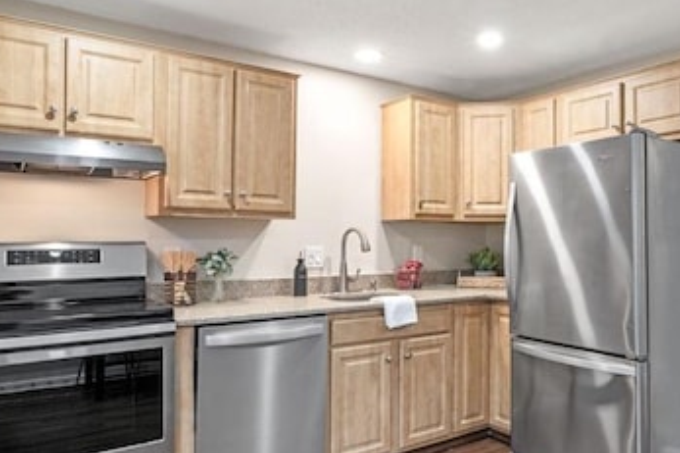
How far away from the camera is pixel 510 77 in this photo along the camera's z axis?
13.3 ft

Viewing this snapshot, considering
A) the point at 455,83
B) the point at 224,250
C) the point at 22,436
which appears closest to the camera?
the point at 22,436

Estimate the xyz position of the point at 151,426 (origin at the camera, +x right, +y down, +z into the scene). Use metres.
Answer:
(-0.80, 0.87, 2.55)

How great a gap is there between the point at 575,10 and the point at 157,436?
2.87m

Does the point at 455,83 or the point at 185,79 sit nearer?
the point at 185,79

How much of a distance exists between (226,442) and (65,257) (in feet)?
3.83

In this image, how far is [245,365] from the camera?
2.76 metres

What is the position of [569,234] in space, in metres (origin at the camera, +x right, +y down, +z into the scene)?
(1.22, 0.04, 2.90)

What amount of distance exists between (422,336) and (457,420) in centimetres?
63

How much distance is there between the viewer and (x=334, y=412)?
119 inches

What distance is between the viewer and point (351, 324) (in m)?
3.10

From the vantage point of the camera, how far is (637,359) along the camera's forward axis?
2.59 m

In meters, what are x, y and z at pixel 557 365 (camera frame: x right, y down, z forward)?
(1.18, 0.75, 2.96)

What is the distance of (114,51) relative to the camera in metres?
2.87

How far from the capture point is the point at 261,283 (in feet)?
11.6

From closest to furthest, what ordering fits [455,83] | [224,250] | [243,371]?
[243,371] → [224,250] → [455,83]

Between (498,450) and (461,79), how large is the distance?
2565mm

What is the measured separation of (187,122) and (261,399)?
1.46 metres

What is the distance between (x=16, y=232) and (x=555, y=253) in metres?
2.71

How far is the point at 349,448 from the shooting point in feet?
10.1

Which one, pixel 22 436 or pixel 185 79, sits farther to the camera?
pixel 185 79

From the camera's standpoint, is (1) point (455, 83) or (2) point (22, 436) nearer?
(2) point (22, 436)

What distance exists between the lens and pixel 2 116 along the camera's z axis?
2.63 meters
